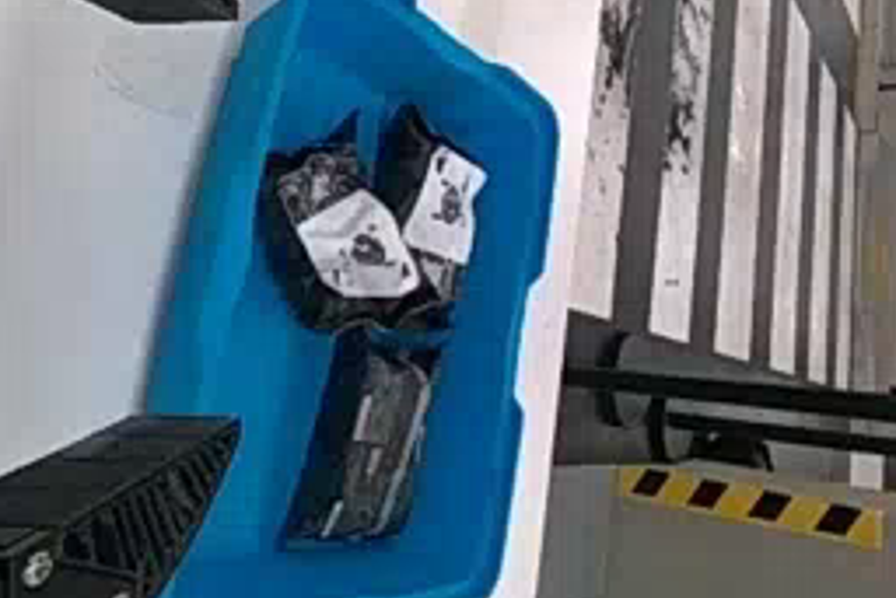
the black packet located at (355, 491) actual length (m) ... 0.117
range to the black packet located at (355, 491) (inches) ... 16.6
